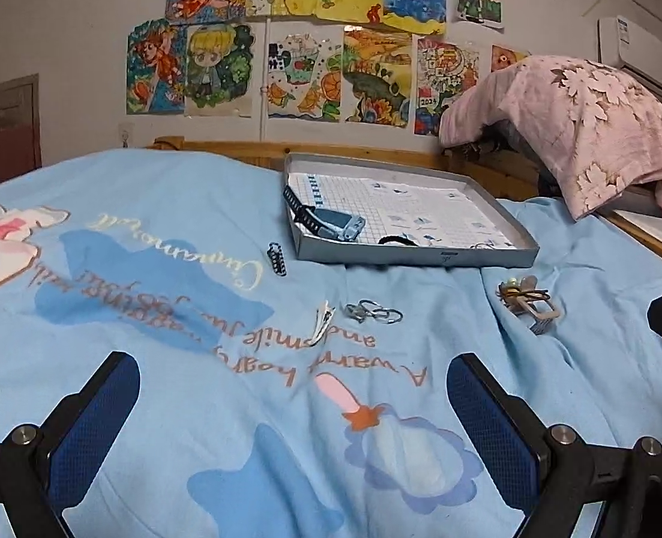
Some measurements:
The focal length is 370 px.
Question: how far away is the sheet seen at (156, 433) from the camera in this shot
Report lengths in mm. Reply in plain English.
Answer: About 169 millimeters.

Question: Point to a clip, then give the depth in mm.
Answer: (531, 304), 341 millimeters

